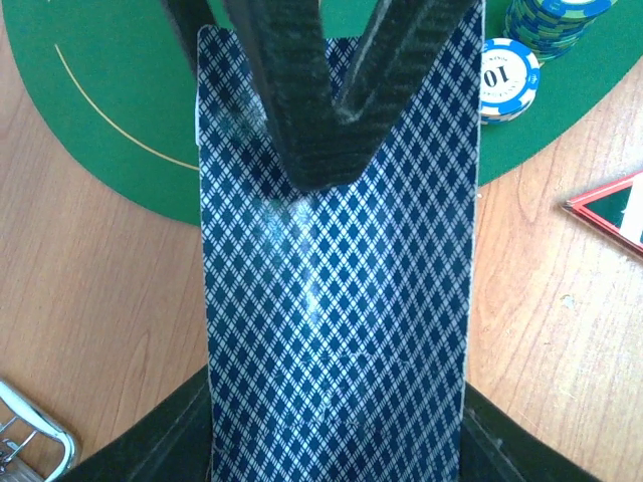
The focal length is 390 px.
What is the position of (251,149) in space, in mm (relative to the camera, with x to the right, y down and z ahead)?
(-13, -18, 78)

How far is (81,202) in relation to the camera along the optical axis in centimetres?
27.4

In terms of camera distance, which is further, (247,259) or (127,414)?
(127,414)

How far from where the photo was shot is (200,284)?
248mm

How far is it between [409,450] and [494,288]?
0.153 metres

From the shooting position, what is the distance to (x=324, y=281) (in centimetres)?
8.1

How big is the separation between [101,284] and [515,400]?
0.262 meters

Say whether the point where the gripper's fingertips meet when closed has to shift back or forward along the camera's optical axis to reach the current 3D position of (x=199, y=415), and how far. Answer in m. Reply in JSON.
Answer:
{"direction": "back", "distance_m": 0.023}

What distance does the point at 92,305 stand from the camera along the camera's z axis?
10.39 inches

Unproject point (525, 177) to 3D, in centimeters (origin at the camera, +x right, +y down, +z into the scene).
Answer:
(11.2, -3.5, 21.1)

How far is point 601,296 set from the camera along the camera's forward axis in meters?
0.197

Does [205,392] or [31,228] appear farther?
[31,228]

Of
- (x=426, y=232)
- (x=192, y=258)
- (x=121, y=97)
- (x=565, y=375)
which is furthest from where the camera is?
(x=121, y=97)

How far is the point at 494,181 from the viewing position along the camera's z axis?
0.702ft

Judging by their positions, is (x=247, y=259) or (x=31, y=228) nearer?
(x=247, y=259)

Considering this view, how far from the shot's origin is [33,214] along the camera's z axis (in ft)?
0.925

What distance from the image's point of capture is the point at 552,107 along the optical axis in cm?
20.9

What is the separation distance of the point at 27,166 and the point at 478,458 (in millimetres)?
342

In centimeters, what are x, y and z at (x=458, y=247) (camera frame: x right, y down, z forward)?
(2.5, 0.1, 7.1)

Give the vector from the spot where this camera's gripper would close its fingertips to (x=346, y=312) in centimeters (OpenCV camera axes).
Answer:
(0.4, -2.0, -1.3)

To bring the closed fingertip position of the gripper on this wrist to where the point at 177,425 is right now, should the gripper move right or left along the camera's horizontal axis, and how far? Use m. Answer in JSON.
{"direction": "left", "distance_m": 0.025}

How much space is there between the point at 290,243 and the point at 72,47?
0.998ft

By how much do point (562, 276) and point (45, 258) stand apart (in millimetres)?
329

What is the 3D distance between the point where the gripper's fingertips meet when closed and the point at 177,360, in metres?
0.181

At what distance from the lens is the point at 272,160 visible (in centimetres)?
7.9

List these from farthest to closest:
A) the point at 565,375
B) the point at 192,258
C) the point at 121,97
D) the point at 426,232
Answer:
the point at 121,97 > the point at 192,258 > the point at 565,375 > the point at 426,232

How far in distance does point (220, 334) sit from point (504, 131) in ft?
0.647
